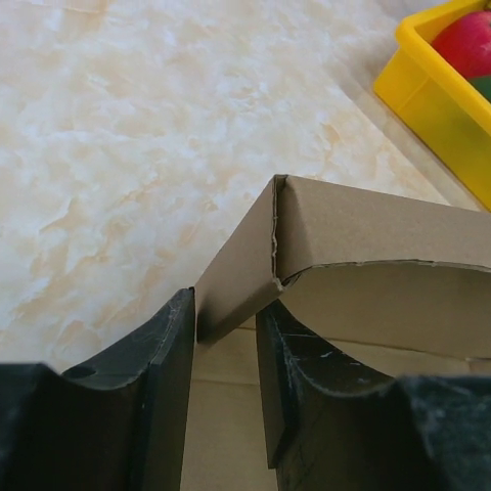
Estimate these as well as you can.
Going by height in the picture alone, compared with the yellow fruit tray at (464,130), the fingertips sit lower.
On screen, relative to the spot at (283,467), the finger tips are higher.
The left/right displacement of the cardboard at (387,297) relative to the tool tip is 2.9 inches right.
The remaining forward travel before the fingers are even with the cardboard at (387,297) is 0.7 inches.
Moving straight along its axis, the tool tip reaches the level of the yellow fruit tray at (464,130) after 7.8 inches.
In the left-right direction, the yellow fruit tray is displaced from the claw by 7.6 inches right.
